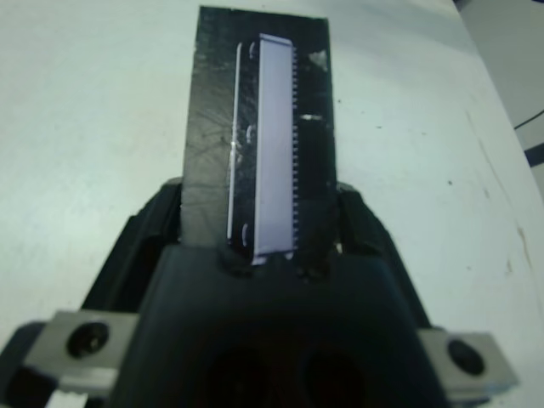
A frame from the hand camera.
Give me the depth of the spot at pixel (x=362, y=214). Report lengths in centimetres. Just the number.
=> 8.7
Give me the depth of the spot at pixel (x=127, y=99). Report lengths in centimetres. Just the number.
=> 12.2
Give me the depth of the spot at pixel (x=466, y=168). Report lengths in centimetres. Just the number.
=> 17.4
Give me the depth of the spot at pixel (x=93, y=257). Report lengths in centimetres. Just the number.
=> 9.4
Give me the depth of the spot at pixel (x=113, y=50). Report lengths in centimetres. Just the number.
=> 13.0
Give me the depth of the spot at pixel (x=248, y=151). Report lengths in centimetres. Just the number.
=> 9.2
